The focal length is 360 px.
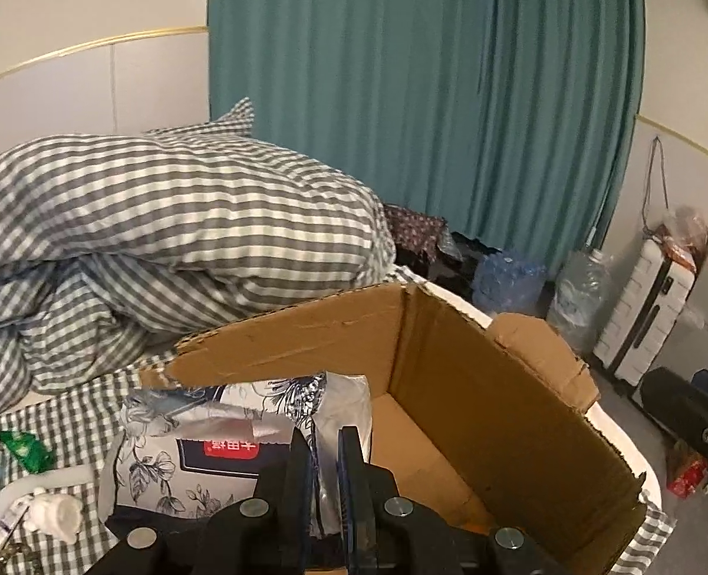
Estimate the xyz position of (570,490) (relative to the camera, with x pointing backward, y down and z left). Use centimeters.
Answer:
(-21.0, 14.5, -17.1)

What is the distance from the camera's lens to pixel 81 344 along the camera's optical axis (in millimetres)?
363

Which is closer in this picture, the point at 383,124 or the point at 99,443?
the point at 99,443

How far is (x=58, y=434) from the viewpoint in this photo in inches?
12.14

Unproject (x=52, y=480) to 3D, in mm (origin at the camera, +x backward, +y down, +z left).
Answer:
(-255, 198, 333)

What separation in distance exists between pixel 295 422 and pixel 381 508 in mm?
52

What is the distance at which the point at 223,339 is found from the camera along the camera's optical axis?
26.7cm

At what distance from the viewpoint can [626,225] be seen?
143.3 centimetres

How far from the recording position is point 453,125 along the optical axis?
1930 millimetres

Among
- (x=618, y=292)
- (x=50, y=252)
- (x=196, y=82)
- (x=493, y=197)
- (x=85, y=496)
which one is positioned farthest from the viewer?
(x=493, y=197)

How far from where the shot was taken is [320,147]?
5.154 ft

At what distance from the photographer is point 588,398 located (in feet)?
0.712

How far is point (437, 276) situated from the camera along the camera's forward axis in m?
1.924

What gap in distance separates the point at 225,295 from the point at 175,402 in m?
0.215

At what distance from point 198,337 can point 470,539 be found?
0.242 m

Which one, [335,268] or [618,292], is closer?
[335,268]

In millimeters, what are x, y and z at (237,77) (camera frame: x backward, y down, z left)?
(-1175, -820, 412)

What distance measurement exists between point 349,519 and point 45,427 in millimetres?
470

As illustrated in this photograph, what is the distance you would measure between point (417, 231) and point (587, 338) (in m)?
1.068

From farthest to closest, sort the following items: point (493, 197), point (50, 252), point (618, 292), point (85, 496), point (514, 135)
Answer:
point (493, 197)
point (514, 135)
point (618, 292)
point (50, 252)
point (85, 496)

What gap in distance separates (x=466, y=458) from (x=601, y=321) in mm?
1570

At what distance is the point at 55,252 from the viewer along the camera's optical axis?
12.09 inches

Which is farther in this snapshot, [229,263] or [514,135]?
[514,135]
